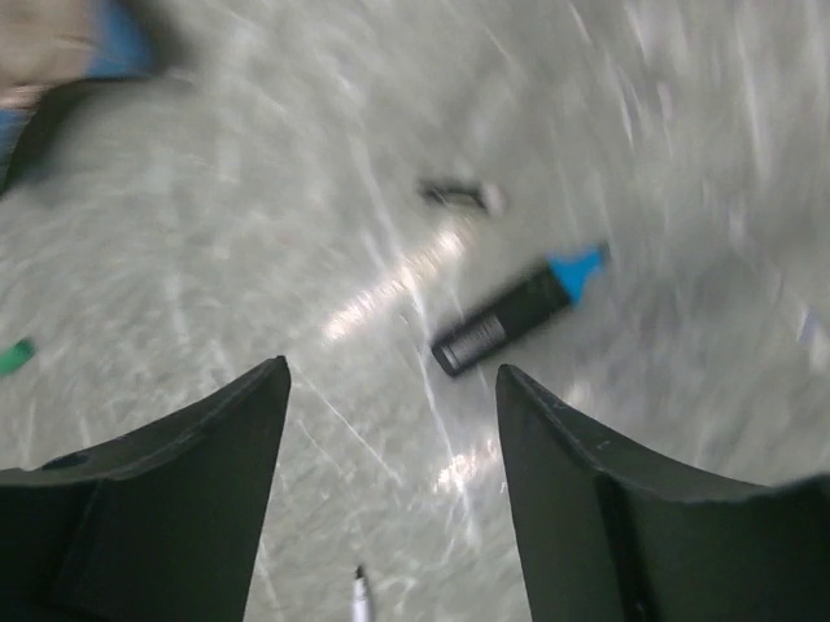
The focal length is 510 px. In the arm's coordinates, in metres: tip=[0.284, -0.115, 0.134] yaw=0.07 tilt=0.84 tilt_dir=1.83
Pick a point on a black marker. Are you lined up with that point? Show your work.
Black marker: pixel (551, 288)
Where the gripper would land if lowered straight down: (448, 336)
Gap right in the picture ≈ 0.050 m
Gap up in the picture ≈ 0.026 m
Picture right, in the arm's axes = (cos(yaw), sin(yaw)) = (cos(0.07), sin(0.07)) = (0.998, 0.070)
Picture up, in the arm's axes = (-sin(yaw), cos(yaw)) = (-0.070, 0.998)
Move = gap right · picture right + gap up · picture up = 0.050 · (0.998, 0.070) + 0.026 · (-0.070, 0.998) = (0.048, 0.029) m
Goal = tip + move = (0.284, -0.115) + (0.048, 0.029) = (0.332, -0.086) m
Distance to move = √(0.048² + 0.029²) = 0.056 m
Lined up (within 0.02 m)? 0.056 ≥ 0.02, so no
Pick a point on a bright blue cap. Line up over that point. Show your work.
Bright blue cap: pixel (575, 268)
Where the gripper would land if lowered straight down: (448, 336)
Gap right in the picture ≈ 0.061 m
Gap up in the picture ≈ 0.035 m
Picture right, in the arm's axes = (cos(yaw), sin(yaw)) = (cos(0.07), sin(0.07)) = (0.998, 0.070)
Picture up, in the arm's axes = (-sin(yaw), cos(yaw)) = (-0.070, 0.998)
Move = gap right · picture right + gap up · picture up = 0.061 · (0.998, 0.070) + 0.035 · (-0.070, 0.998) = (0.058, 0.039) m
Goal = tip + move = (0.284, -0.115) + (0.058, 0.039) = (0.342, -0.076) m
Distance to move = √(0.058² + 0.039²) = 0.070 m
Already lined up (within 0.02 m)? 0.070 ≥ 0.02, so no
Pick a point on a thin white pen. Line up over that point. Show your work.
Thin white pen: pixel (358, 603)
Where the gripper would land if lowered straight down: (448, 336)
Gap right in the picture ≈ -0.052 m
Gap up in the picture ≈ -0.160 m
Picture right, in the arm's axes = (cos(yaw), sin(yaw)) = (cos(0.07), sin(0.07)) = (0.998, 0.070)
Picture up, in the arm's axes = (-sin(yaw), cos(yaw)) = (-0.070, 0.998)
Move = gap right · picture right + gap up · picture up = -0.052 · (0.998, 0.070) + (-0.160) · (-0.070, 0.998) = (-0.041, -0.163) m
Goal = tip + move = (0.284, -0.115) + (-0.041, -0.163) = (0.243, -0.278) m
Distance to move = √((-0.041)² + (-0.163)²) = 0.168 m
Already lined up (within 0.02 m)? 0.168 ≥ 0.02, so no
